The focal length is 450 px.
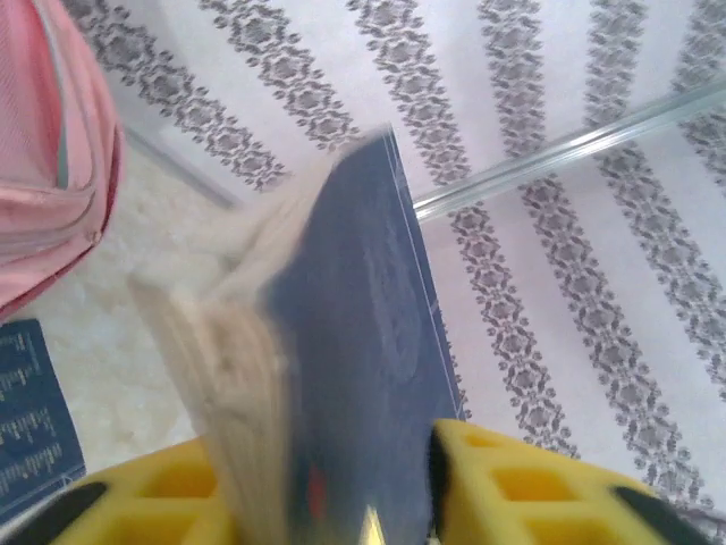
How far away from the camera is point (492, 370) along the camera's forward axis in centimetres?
73.8

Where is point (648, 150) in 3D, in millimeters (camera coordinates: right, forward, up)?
(494, 745, 212)

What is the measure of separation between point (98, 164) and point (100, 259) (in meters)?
0.118

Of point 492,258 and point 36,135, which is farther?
point 492,258

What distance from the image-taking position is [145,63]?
0.501 m

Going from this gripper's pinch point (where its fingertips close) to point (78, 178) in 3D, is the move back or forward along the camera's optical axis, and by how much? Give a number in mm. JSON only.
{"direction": "forward", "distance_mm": 232}

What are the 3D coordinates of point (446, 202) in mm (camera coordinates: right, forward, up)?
(174, 855, 141)

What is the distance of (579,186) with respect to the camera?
77.4 cm

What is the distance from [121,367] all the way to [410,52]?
0.494m

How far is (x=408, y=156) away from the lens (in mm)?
747

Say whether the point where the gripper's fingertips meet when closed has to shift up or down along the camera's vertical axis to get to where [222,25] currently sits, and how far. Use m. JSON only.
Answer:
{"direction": "up", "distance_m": 0.306}

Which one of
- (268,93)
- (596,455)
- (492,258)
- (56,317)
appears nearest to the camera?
(56,317)

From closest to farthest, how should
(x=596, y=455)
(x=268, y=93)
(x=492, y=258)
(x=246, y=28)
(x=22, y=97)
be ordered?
(x=22, y=97)
(x=246, y=28)
(x=268, y=93)
(x=596, y=455)
(x=492, y=258)

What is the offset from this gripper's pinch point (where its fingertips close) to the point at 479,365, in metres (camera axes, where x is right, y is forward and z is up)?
(0.207, 0.655, -0.115)

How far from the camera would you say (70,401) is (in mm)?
366

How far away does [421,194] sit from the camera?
85.8 cm

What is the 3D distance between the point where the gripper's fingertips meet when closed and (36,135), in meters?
0.317

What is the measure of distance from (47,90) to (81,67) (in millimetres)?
105

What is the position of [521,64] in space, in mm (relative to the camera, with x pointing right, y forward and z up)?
(231, 618, 296)

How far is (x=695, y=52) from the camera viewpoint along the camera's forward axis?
2.173ft

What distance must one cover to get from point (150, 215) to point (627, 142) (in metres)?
0.769

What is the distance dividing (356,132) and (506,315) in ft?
1.277

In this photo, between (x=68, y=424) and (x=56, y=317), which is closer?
(x=68, y=424)

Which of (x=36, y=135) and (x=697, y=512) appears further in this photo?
(x=697, y=512)

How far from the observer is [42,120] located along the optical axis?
30.0 centimetres

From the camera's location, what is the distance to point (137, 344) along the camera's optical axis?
0.453 m

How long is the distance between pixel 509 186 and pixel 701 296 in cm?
34.5
